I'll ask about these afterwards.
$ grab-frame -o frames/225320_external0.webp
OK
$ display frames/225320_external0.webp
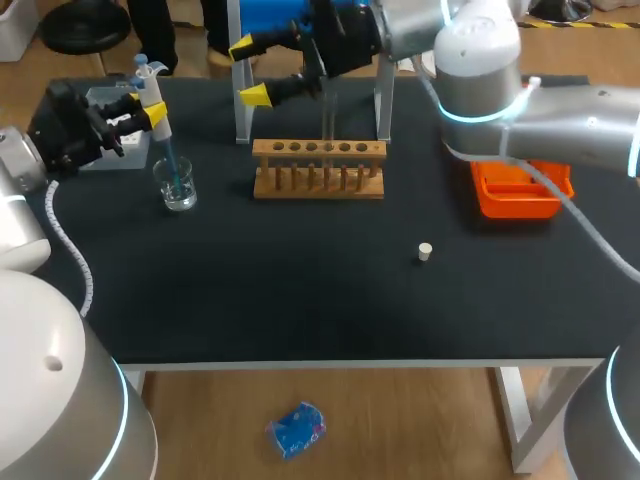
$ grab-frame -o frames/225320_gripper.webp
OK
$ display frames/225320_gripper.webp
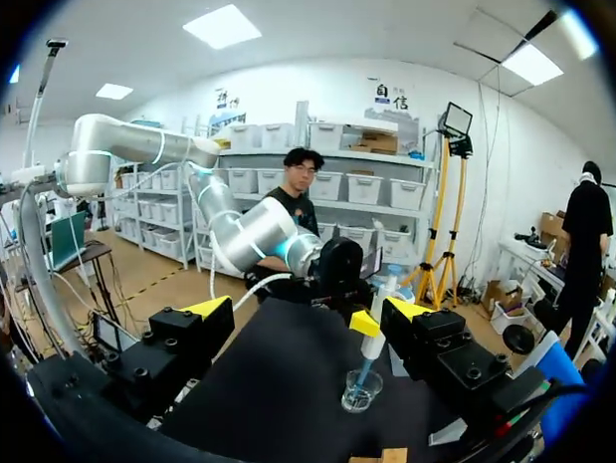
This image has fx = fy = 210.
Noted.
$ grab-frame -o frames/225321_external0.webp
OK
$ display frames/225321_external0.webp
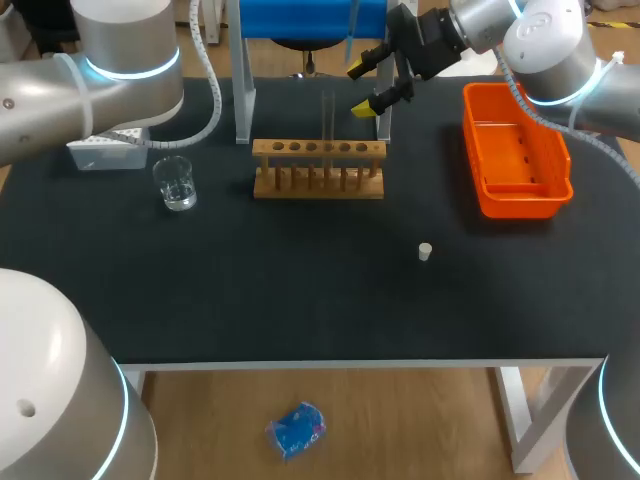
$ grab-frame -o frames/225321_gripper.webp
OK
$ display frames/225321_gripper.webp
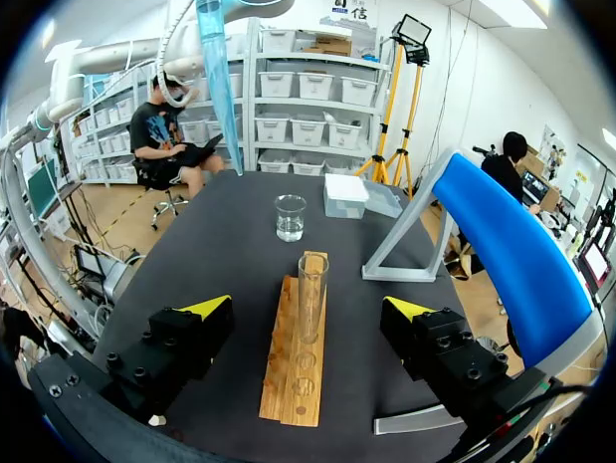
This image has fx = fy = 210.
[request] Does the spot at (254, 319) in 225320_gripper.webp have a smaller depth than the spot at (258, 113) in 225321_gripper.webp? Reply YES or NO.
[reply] YES
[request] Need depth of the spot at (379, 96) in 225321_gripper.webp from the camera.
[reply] roughly 157 centimeters
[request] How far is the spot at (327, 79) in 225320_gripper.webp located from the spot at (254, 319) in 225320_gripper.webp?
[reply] roughly 237 centimeters
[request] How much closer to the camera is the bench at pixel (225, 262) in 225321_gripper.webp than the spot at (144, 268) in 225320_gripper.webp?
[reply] 168 centimeters
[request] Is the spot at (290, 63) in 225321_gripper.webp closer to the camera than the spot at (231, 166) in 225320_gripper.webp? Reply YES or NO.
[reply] YES
